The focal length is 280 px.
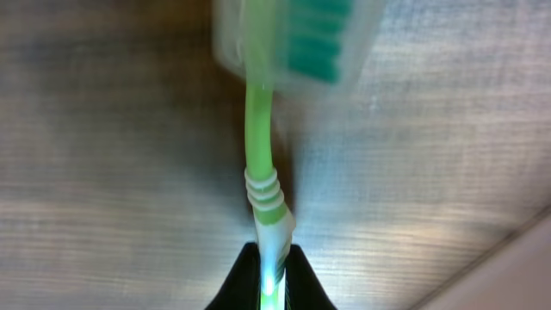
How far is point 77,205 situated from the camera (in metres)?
0.091

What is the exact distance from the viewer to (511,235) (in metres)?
0.106

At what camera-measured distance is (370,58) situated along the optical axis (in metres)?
0.062

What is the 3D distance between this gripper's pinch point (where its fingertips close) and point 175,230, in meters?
0.037

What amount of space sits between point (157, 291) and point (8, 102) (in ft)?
0.322

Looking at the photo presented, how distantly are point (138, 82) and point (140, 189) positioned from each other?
37 millimetres

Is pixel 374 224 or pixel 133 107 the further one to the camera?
pixel 374 224

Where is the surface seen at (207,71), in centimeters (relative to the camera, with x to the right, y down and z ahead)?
(-1.6, -1.9, 6.3)

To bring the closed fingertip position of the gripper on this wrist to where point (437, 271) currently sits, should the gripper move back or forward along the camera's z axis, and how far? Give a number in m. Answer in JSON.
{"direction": "forward", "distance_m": 0.027}

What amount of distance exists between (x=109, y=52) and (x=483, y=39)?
82 millimetres

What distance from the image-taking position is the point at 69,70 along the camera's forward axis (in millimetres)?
63

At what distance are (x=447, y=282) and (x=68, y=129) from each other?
0.521 ft

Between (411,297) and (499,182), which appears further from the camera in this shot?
(411,297)

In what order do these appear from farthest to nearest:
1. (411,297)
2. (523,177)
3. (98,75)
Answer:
(411,297) → (523,177) → (98,75)

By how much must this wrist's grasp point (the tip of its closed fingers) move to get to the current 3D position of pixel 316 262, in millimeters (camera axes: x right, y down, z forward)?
(17, 10, 20)

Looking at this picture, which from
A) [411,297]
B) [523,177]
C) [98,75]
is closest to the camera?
[98,75]

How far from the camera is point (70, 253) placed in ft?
0.356

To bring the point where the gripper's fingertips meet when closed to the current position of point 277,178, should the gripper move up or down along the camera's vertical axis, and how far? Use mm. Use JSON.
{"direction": "up", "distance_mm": 27}

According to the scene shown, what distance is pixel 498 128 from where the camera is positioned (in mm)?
75

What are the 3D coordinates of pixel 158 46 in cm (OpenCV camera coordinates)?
(-2.6, -2.4, 6.0)

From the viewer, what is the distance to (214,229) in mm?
100

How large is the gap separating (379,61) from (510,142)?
0.049 meters

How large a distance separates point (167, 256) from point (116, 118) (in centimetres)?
6.3

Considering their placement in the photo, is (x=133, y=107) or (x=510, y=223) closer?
(x=133, y=107)

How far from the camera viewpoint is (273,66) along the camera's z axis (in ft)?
0.203

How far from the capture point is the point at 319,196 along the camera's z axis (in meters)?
0.091

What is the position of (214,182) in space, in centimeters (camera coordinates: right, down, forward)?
(-1.9, 0.8, 8.6)
